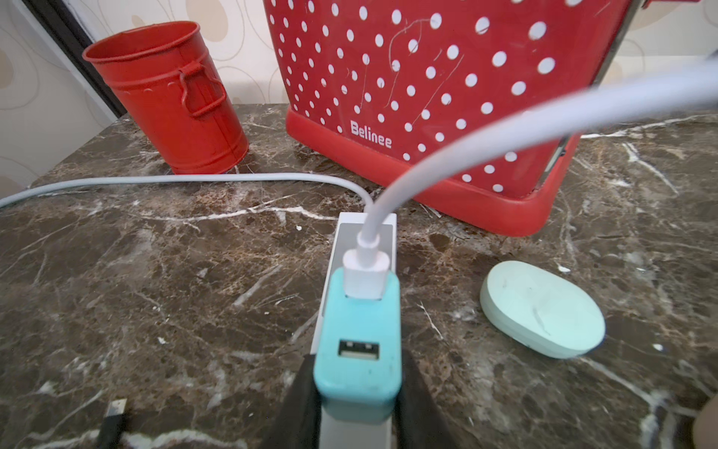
[INFO] depth diff pixel (150,179) - pixel (109,393): 0.13 metres
[INFO] Euclidean distance pixel (330,214) to pixel (230,269): 0.09 metres
[INFO] pixel (73,357) range from camera: 0.17 metres
[INFO] pixel (325,239) depth: 0.22 metres
[INFO] pixel (90,254) depth: 0.23 metres
[INFO] depth reading for pixel (330,214): 0.23 metres
